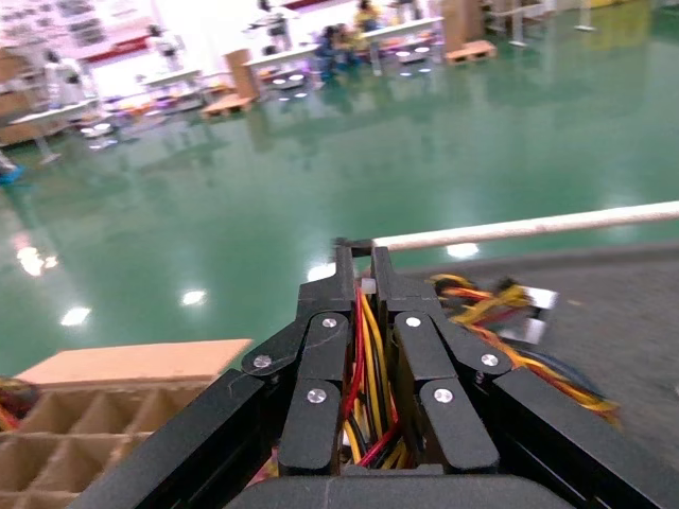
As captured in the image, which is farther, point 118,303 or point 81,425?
point 118,303

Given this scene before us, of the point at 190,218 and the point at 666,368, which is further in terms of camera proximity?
the point at 190,218

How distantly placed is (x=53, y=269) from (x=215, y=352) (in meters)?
3.30

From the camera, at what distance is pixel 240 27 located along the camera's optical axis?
7.19m

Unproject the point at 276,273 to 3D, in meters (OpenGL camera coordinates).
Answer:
(-0.367, -0.108, -2.678)

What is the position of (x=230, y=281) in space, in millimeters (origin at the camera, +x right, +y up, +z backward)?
(-639, -159, -2705)

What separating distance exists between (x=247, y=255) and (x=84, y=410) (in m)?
2.28

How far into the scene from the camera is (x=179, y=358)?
2.319 feet

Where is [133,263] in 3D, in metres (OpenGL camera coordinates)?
(-1.440, -0.063, -3.196)

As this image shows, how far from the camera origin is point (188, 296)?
104.67 inches

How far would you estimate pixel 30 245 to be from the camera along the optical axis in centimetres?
392.0

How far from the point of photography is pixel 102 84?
7.75m

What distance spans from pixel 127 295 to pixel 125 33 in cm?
631.0

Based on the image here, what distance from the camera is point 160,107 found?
8009 millimetres

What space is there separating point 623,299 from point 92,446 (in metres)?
0.77

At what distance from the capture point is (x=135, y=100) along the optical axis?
310.22 inches

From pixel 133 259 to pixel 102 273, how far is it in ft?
0.72

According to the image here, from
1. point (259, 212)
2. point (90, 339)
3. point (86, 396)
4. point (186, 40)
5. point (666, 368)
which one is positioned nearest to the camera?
point (666, 368)

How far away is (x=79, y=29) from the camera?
7331 mm

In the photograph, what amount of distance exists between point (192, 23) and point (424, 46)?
364.0 cm

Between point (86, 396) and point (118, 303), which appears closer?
point (86, 396)

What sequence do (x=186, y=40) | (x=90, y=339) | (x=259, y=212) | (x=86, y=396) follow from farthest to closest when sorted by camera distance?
(x=186, y=40), (x=259, y=212), (x=90, y=339), (x=86, y=396)

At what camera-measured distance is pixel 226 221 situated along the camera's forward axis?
11.497ft
